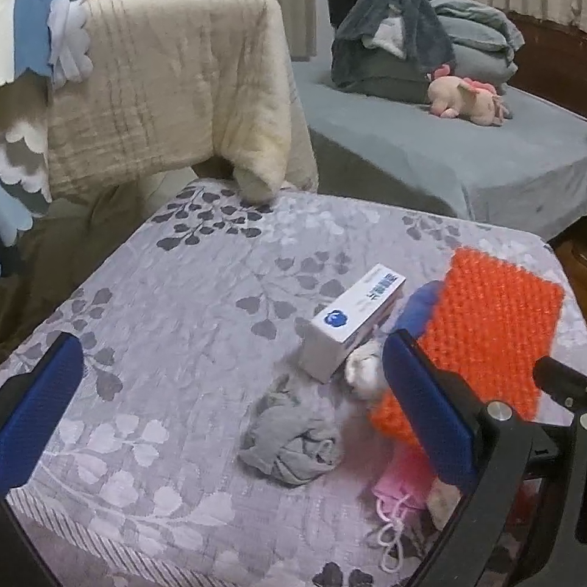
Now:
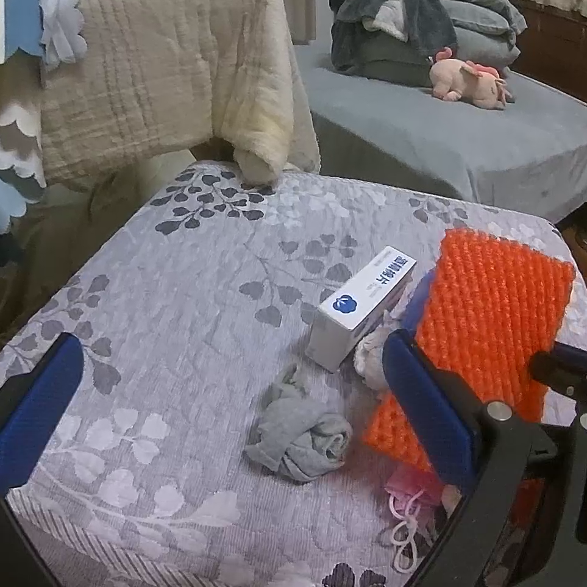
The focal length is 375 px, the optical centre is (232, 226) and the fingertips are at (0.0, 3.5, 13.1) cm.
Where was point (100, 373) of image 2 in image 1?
[103, 381]
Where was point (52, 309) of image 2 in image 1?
[57, 320]
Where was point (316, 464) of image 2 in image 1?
[306, 467]
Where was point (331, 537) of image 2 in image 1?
[320, 538]
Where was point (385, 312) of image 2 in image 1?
[375, 326]
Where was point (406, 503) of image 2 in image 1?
[392, 507]
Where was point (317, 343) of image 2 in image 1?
[309, 355]
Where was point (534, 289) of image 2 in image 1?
[525, 303]
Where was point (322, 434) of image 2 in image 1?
[312, 439]
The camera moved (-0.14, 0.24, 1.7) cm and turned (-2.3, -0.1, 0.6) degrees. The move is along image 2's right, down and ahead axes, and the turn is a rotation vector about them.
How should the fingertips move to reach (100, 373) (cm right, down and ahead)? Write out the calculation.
Same point in image 1: (103, 381)
Lens distortion: too large to triangulate
Estimated depth: about 26.7 cm
Right of the camera: about -10.4 cm
Down from the camera: about 11.6 cm
From the fingertips = (right, down, depth) - fingertips = (-10.4, 11.6, 26.7) - (0.0, 3.5, 13.1) = (-10.4, 8.1, 13.6) cm
Between the fingers? no
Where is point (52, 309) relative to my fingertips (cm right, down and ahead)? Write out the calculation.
Same point in image 1: (57, 320)
Lens distortion: too large to triangulate
Estimated depth: about 32.4 cm
Right of the camera: about -17.2 cm
Down from the camera: about 8.0 cm
From the fingertips = (right, down, depth) - fingertips = (-17.2, 8.0, 32.4) - (0.0, 3.5, 13.1) = (-17.2, 4.5, 19.3) cm
Between the fingers? no
